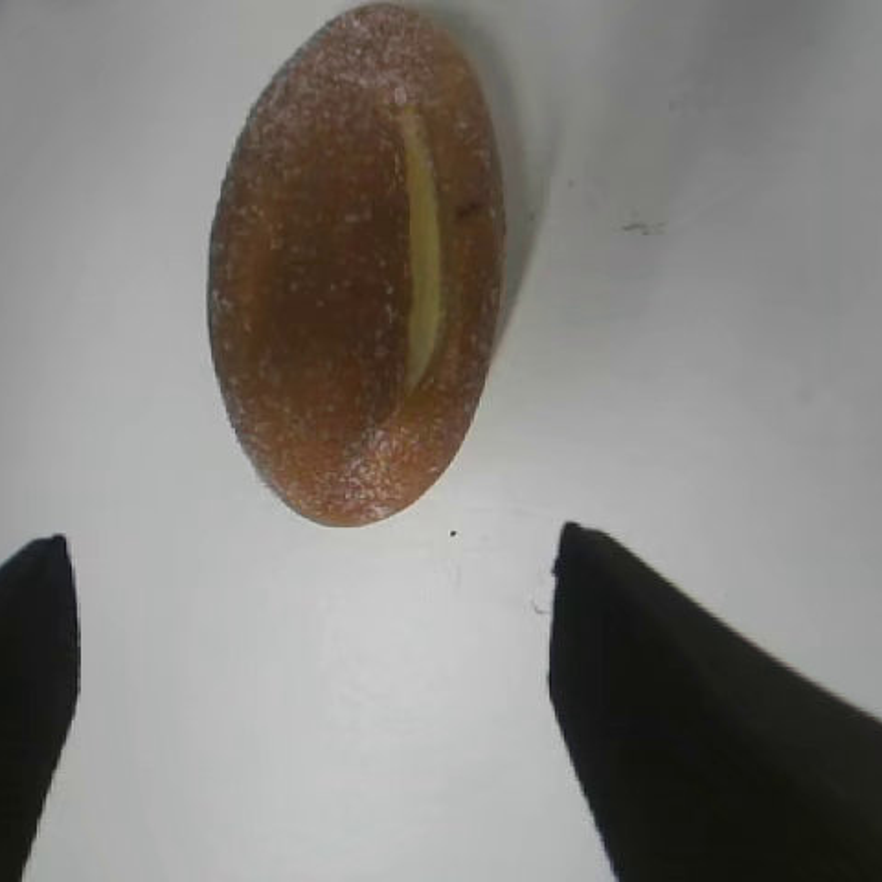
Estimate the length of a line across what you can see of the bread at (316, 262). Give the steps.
Real span ≈ 6.1 cm
Edges: (209, 258), (501, 271)
Apparent span = √((501 - 209)² + (271 - 258)²) = 292 px
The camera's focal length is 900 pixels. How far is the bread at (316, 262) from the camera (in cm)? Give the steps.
Depth = focal length × real span / apparent span = 900 × 6.1 / 292 = 18.8 cm
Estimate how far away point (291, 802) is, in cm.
25.5
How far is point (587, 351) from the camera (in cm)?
22.3
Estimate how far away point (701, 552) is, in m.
0.221
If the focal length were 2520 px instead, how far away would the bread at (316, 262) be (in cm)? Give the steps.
Depth = focal length × real span / apparent span = 2520 × 6.1 / 292 = 52.6 cm
